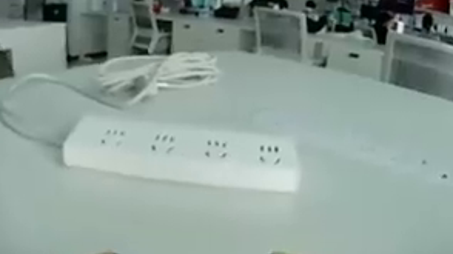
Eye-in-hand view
| depth at the power strip | 10.4 inches |
| the power strip tip-to-tip length | 8.0 inches |
